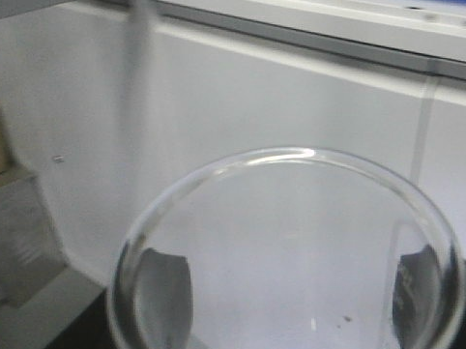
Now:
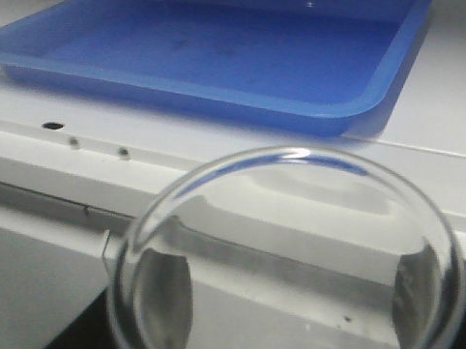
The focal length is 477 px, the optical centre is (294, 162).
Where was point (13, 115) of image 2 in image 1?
[378, 2]
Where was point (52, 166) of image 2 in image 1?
[421, 28]
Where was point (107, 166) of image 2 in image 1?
[459, 30]
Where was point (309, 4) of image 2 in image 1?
out of view
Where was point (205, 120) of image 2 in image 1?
out of view
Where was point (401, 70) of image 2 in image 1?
out of view
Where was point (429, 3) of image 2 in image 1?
out of view
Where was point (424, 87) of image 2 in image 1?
out of view
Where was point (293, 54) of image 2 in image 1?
out of view
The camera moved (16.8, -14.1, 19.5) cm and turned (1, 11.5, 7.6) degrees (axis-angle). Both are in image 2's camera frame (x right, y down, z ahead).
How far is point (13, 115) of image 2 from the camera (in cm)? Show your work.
Same point in image 1: (378, 2)
Lens distortion: small
With the camera's turn undone = (378, 2) rotated by (-1, -11.5, -7.6) degrees = (261, 10)
Shift in x = 261 − 13 = 248 px
Pixels from centre = 261 − 294 = -33 px
Depth = (focal length × move right − pixels from centre × move ahead) ÷ shift = (477 × 16.8 − (-33) × 19.5) ÷ 248 = (8013.6 − (-643.5)) ÷ 248 = 8657.1 ÷ 248 = 34.9 cm
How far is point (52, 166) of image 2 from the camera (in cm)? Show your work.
Same point in image 1: (421, 28)
Lens distortion: small
With the camera's turn undone = (421, 28) rotated by (-1, -11.5, -7.6) degrees = (305, 32)
Shift in x = 305 − 52 = 253 px
Pixels from centre = 305 − 294 = 11 px
Depth = (focal length × move right − pixels from centre × move ahead) ÷ shift = (477 × 16.8 − 11 × 19.5) ÷ 253 = (8013.6 − 214.5) ÷ 253 = 7799.1 ÷ 253 = 30.8 cm
